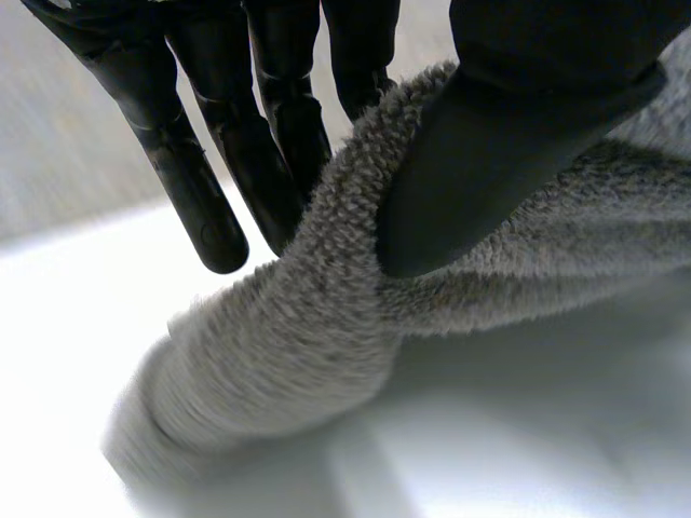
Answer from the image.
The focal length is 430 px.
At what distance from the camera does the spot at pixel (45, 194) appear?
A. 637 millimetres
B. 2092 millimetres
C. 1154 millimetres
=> A
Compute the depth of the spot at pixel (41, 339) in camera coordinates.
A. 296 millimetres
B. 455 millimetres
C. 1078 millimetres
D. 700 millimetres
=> B
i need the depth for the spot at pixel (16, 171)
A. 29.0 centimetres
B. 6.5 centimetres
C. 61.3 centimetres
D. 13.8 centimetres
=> C
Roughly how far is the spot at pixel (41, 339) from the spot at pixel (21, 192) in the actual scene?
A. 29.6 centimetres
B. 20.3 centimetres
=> A
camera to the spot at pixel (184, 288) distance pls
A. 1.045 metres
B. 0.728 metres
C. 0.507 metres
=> C
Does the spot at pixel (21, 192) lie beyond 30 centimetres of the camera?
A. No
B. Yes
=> B
